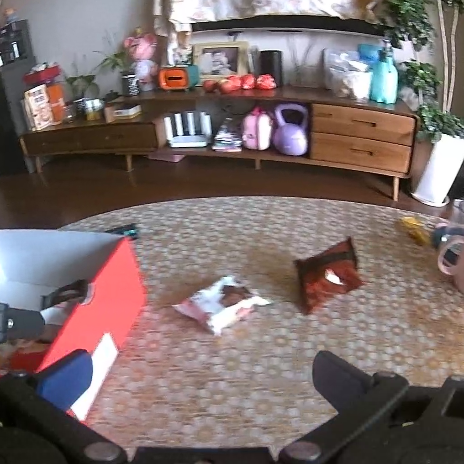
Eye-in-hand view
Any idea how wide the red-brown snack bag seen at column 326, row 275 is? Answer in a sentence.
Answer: Measured across, the red-brown snack bag seen at column 326, row 275 comes to 5.7 cm.
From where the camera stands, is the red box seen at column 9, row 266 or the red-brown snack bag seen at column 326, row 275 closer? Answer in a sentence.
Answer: Between the red-brown snack bag seen at column 326, row 275 and the red box seen at column 9, row 266, the nearer to the camera turns out to be the red-brown snack bag.
